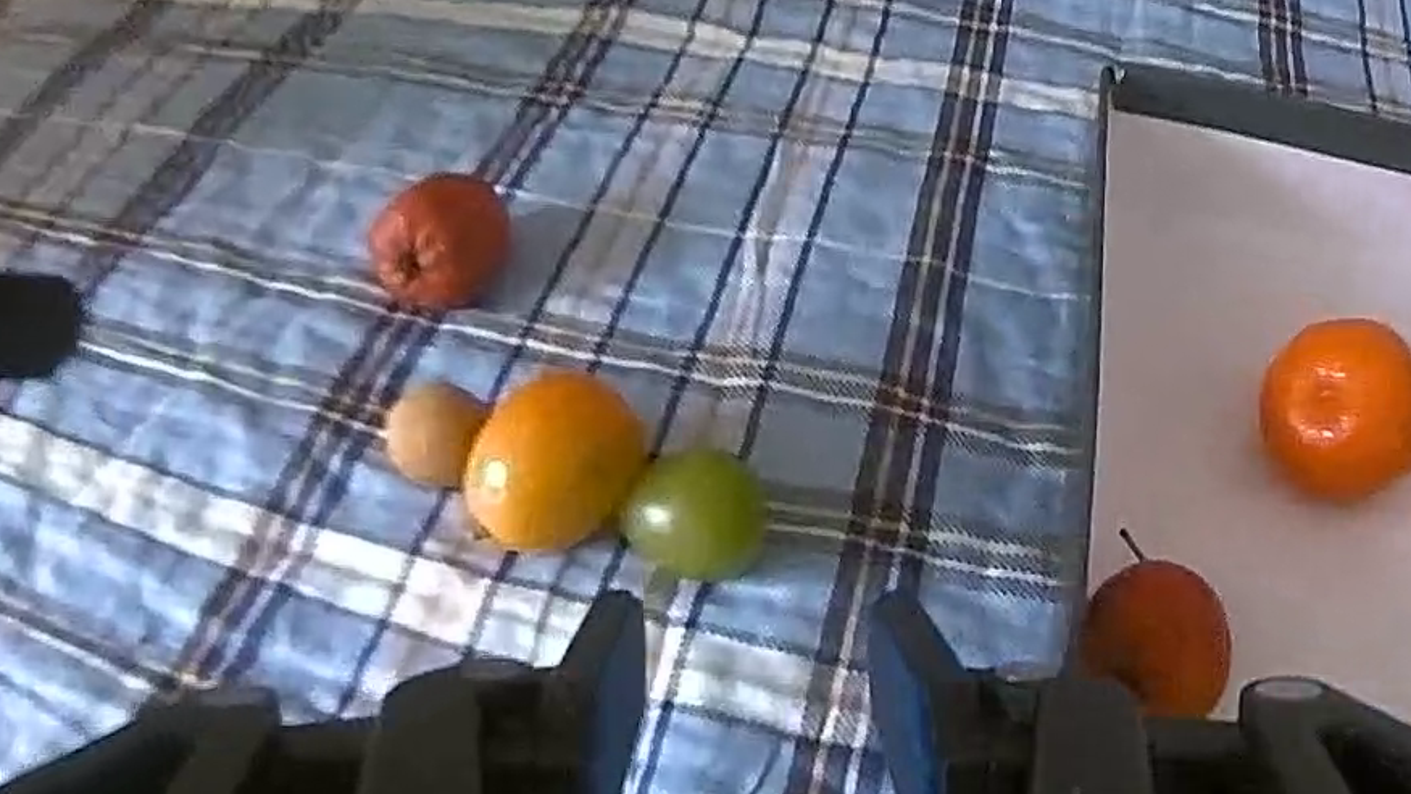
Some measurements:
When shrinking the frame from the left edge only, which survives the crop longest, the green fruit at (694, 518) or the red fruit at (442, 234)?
the green fruit

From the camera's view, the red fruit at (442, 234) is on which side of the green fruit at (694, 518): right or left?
left

